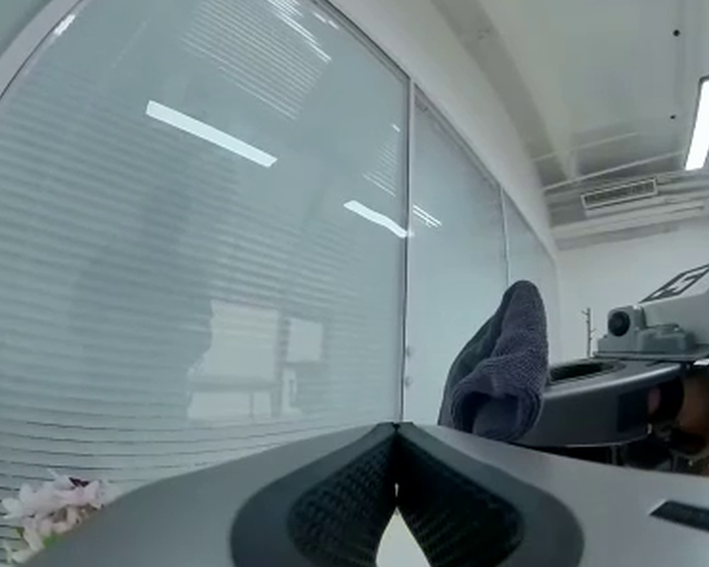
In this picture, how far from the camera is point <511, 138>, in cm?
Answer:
226 centimetres
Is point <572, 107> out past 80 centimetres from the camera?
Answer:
Yes
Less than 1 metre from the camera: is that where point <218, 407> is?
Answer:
Yes
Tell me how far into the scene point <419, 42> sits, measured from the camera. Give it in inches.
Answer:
50 inches
